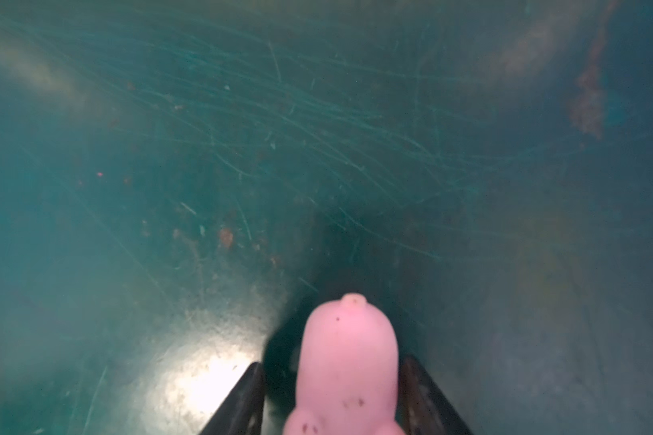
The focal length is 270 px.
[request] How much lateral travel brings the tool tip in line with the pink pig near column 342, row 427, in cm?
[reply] 0.5cm to the right.
